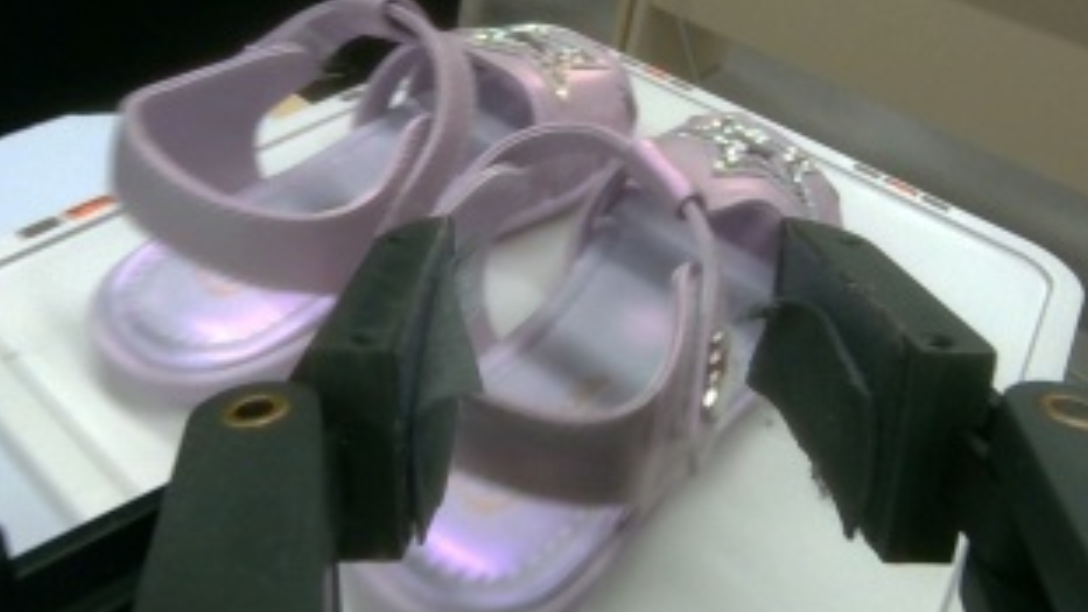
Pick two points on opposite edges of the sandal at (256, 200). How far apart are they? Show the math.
Actual size ~ 13.0 cm
Edges: (91, 320), (494, 29)
Apparent size = sqrt((494 - 91)**2 + (320 - 29)**2) = 497 px
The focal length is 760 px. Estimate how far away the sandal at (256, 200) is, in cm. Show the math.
Depth = focal length * actual size / apparent size = 760 * 13.0 / 497 = 19.9 cm
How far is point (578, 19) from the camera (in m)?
2.287
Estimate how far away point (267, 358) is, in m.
0.175
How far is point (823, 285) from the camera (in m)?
0.089
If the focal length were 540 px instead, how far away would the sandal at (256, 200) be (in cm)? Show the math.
Depth = focal length * actual size / apparent size = 540 * 13.0 / 497 = 14.1 cm
